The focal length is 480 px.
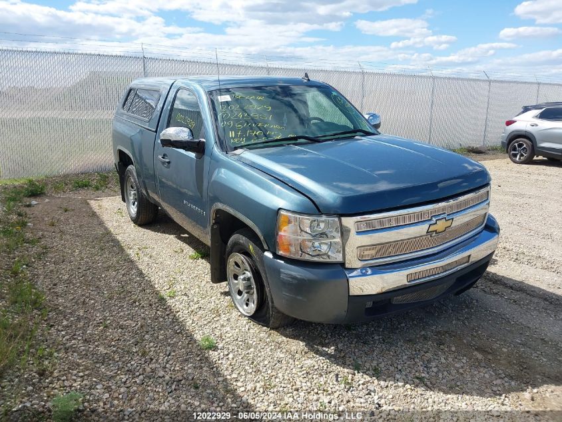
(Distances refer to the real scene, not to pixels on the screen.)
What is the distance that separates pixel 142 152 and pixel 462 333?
4.07 meters

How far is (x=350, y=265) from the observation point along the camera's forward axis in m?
3.20

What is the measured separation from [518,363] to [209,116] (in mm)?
3239

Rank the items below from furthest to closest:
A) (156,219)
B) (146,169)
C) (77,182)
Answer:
(77,182), (156,219), (146,169)

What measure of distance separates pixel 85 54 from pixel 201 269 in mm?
7703

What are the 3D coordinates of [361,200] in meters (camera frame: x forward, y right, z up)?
(3.14, 0.53, 0.07)

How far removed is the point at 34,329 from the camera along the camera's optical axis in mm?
3916

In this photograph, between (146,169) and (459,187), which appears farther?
(146,169)

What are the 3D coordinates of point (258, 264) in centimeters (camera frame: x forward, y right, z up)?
(356, -17, -40)

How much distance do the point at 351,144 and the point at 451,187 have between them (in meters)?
1.04

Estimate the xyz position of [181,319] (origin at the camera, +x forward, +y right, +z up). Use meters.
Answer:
(4.19, -0.87, -0.95)

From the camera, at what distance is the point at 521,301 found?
4510mm

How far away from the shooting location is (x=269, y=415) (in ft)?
9.90

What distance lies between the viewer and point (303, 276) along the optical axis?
3190 millimetres

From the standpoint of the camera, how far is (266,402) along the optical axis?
3131mm

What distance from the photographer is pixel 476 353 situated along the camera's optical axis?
3628 mm

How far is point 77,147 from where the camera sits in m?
11.0

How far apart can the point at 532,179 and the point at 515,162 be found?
8.80 ft

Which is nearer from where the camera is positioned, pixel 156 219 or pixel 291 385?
pixel 291 385

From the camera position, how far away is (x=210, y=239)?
4.23 metres

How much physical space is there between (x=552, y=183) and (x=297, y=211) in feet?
31.1

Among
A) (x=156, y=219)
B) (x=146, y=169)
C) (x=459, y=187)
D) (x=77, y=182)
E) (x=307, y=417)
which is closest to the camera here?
(x=307, y=417)

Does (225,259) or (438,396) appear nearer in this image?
(438,396)
